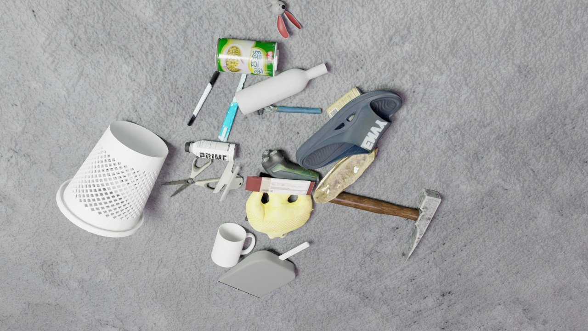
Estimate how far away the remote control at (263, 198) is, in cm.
106.0
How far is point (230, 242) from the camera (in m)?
1.076
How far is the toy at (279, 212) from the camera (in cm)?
104.6
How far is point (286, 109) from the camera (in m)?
0.918
